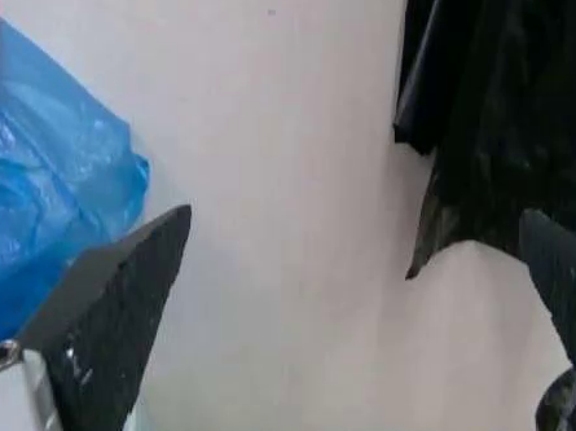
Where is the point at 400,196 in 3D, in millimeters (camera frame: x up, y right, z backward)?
(18, 148, -536)

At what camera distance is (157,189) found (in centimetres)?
50.9

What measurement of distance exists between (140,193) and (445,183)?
344 millimetres

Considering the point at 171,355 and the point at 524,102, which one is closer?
the point at 524,102

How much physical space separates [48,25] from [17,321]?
0.232m

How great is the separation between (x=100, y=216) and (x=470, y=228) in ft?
1.489

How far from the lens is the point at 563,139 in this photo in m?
0.480

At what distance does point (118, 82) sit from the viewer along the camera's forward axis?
1.550 feet

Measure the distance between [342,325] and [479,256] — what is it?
0.207m

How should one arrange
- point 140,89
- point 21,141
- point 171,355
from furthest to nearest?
point 171,355
point 140,89
point 21,141

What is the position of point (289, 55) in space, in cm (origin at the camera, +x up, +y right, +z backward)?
(13.6, 0.2, -47.6)

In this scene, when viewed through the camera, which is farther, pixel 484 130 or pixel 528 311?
pixel 528 311

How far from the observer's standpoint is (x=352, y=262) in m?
0.555

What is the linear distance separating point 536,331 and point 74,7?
693mm

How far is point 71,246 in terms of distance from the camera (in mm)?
392

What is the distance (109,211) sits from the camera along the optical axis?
0.449 m

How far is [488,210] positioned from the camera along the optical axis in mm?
544

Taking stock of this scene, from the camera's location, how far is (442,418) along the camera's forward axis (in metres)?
0.641

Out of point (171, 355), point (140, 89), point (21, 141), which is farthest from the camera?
point (171, 355)

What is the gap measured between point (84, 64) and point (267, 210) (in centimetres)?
23.4

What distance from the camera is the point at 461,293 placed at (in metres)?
0.584

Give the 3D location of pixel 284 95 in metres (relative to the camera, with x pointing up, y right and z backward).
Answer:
(0.104, -0.003, -0.488)

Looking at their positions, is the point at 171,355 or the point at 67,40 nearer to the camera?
the point at 67,40
